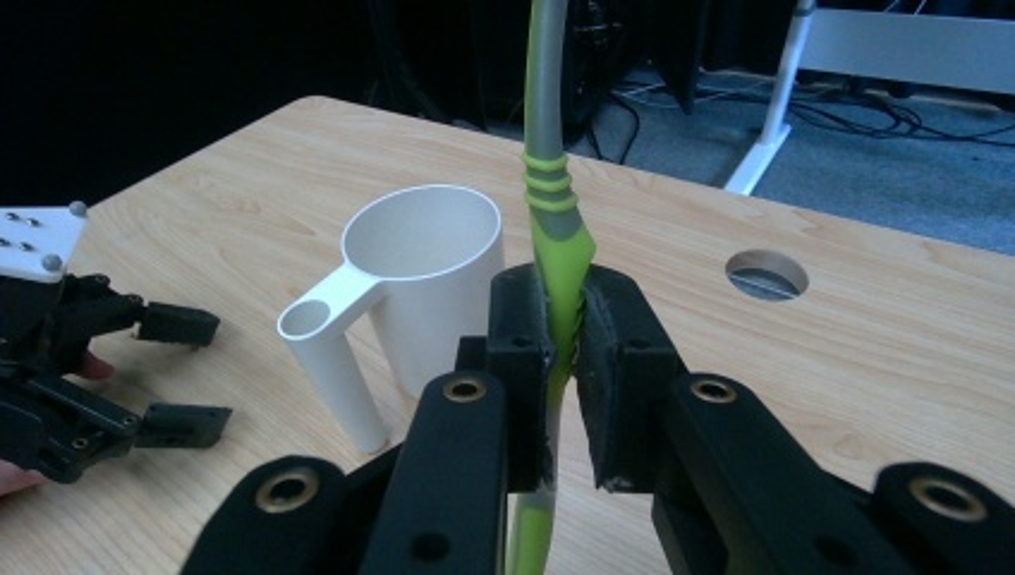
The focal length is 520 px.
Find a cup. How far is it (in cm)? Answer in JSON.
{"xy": [420, 240], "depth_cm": 28.6}
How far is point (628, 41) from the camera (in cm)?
183.0
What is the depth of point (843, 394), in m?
0.268
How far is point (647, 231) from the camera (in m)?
0.383
